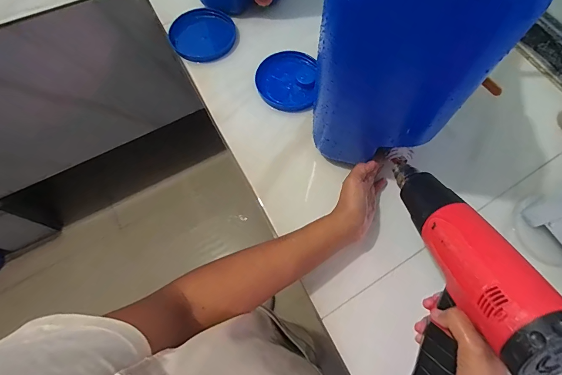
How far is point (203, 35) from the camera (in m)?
0.62
